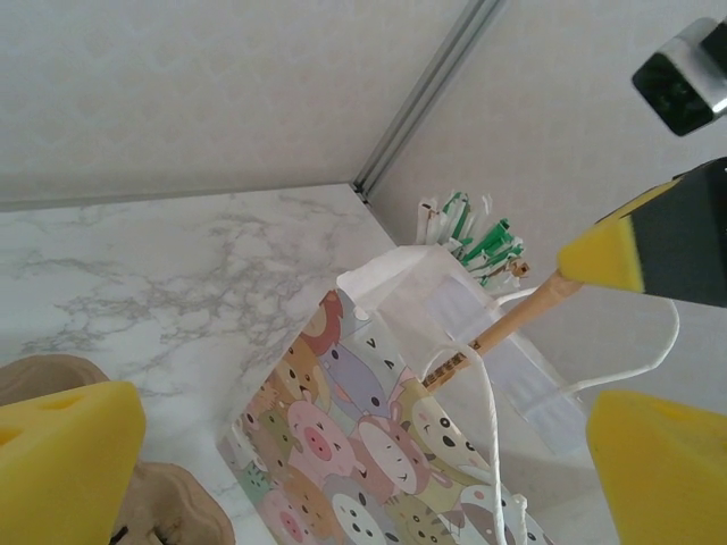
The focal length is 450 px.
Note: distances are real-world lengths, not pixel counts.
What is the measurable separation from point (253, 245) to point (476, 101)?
1.402 ft

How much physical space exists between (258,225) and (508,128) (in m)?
0.414

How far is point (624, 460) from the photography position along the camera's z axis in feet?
0.272

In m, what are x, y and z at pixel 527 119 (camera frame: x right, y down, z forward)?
(0.252, -0.229, 0.673)

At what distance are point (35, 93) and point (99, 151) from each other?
94 mm

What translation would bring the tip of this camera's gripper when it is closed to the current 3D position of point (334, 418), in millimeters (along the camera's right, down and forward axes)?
(-19, 66, 191)

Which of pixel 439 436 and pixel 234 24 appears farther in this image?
pixel 234 24

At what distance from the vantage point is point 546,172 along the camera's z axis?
0.668m

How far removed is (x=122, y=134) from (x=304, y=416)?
1.313ft

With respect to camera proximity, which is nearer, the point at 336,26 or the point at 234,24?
the point at 234,24

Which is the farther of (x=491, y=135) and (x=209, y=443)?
(x=491, y=135)

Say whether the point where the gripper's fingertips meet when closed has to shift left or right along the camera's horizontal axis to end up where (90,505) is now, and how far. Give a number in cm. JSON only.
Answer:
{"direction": "left", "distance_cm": 5.0}

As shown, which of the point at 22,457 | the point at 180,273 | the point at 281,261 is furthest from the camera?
the point at 281,261

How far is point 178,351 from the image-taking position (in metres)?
0.467

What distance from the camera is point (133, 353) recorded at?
0.442 m

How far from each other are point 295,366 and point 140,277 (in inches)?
11.47

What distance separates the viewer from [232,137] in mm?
609

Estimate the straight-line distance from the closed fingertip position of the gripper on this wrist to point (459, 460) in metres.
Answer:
0.163

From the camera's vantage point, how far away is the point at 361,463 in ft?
0.934

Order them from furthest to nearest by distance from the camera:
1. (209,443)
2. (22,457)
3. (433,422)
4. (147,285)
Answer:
(147,285)
(209,443)
(433,422)
(22,457)

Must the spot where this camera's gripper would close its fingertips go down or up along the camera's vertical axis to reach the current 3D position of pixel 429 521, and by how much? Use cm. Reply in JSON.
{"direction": "down", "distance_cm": 12.0}

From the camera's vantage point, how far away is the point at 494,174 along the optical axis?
72.5cm

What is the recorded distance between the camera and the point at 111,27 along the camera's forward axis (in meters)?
0.407

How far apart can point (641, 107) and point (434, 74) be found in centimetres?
31.4

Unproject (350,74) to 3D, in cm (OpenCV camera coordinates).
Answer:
(-1.7, -28.4, 64.2)

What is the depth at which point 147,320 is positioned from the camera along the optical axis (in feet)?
1.543

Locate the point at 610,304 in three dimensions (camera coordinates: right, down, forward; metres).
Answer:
(0.360, 0.050, 0.640)
